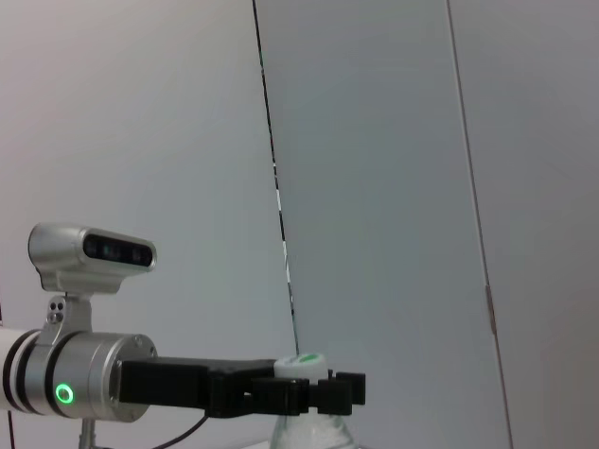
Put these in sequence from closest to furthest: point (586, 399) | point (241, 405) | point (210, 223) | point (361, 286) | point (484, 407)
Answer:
point (241, 405)
point (586, 399)
point (484, 407)
point (361, 286)
point (210, 223)

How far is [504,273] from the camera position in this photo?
1.775ft

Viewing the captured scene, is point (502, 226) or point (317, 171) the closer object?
point (502, 226)

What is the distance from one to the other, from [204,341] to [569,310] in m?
0.510

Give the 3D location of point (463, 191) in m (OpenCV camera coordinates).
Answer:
(0.165, -0.033, 0.576)

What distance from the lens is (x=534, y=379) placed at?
52.4 cm

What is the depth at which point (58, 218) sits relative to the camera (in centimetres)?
76.1

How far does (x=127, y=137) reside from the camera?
2.675 feet

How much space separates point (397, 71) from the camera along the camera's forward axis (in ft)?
2.117

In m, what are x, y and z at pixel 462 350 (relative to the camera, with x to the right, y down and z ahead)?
(0.169, 0.131, 0.597)

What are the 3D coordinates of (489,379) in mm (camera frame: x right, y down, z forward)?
(188, 153, 568)

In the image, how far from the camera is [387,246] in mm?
685

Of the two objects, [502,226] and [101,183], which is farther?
[101,183]

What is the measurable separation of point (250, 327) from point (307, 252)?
0.144 metres

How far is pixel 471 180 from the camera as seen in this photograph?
22.29 inches

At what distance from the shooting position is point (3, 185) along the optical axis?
2.418 feet

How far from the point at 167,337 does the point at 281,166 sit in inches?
12.09

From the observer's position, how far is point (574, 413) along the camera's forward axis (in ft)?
1.611

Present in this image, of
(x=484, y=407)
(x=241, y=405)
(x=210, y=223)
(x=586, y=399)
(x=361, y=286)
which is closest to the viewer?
(x=241, y=405)

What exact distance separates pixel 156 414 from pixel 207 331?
129 millimetres

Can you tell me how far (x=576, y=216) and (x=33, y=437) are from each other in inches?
26.45

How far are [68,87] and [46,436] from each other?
45.8 cm
